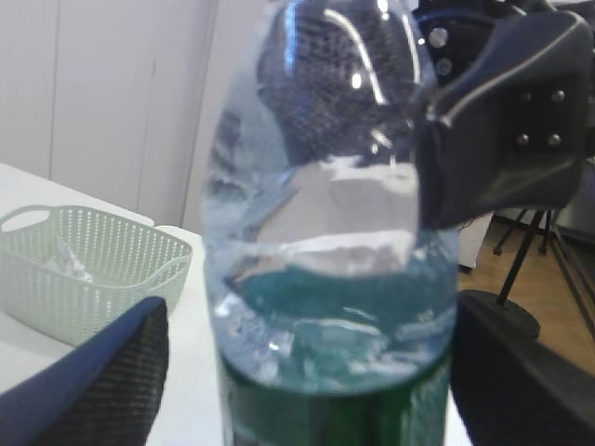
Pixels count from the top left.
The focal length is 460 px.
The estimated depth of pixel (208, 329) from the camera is 56.9cm.
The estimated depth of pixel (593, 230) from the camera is 387.0cm.
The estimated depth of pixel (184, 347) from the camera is 52.7cm.
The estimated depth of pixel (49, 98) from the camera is 119.9cm.
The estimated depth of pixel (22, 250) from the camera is 54.6cm.
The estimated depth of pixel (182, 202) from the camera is 200.3cm.
